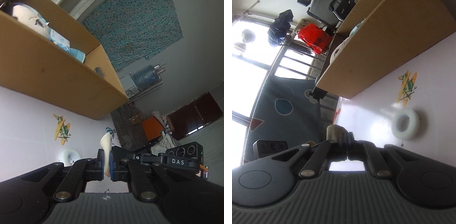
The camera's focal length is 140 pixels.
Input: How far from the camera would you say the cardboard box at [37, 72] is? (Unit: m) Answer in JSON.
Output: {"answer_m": 0.21}
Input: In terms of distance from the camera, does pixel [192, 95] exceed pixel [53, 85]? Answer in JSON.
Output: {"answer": true}
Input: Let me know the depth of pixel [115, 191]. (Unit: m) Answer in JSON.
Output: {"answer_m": 0.31}
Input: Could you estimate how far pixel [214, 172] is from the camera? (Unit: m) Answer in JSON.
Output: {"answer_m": 2.87}
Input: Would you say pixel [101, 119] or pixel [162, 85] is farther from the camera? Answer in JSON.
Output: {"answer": "pixel [162, 85]"}
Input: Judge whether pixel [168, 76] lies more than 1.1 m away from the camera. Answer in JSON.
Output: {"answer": true}
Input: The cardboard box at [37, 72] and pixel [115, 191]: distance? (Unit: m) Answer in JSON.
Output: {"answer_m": 0.31}
